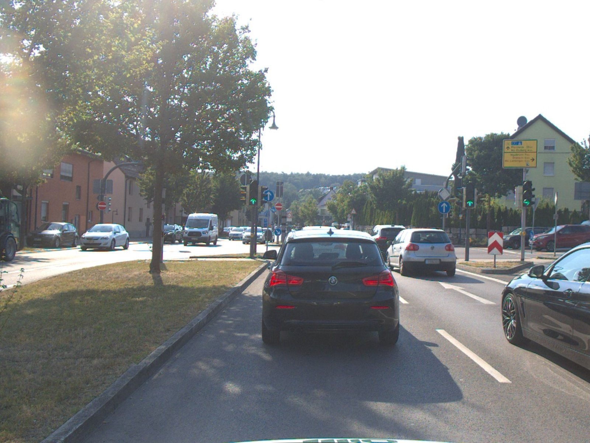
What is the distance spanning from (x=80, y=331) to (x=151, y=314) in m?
1.50

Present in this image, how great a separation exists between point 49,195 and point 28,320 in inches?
1554

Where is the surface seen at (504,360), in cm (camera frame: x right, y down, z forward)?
(242, 152, 680)

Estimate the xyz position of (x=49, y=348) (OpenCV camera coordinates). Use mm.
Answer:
(-2644, 1306, 6539)

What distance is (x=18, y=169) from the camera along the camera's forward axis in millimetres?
30761

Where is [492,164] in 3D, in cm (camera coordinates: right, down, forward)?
(1704, -471, 5074)

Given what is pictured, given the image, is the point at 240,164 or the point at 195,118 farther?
the point at 240,164

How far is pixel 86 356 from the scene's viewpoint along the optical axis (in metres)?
6.27

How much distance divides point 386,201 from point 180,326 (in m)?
53.1

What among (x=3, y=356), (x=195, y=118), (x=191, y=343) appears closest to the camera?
(x=3, y=356)

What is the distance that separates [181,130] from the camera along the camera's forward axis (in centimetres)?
1535

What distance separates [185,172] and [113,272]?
11.1 ft

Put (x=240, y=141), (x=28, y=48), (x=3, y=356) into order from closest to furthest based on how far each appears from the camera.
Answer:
1. (x=28, y=48)
2. (x=3, y=356)
3. (x=240, y=141)

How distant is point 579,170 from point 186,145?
169 ft

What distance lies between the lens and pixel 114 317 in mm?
8874

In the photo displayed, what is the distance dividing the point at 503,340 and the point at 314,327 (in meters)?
2.81

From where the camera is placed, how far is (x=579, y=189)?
52.6 m

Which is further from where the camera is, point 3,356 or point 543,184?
point 543,184

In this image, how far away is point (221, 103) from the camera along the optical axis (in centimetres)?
1567

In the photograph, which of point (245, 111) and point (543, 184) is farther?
point (543, 184)

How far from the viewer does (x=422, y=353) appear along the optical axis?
709cm

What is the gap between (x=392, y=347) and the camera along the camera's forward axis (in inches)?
287

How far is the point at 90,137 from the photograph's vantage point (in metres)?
14.5
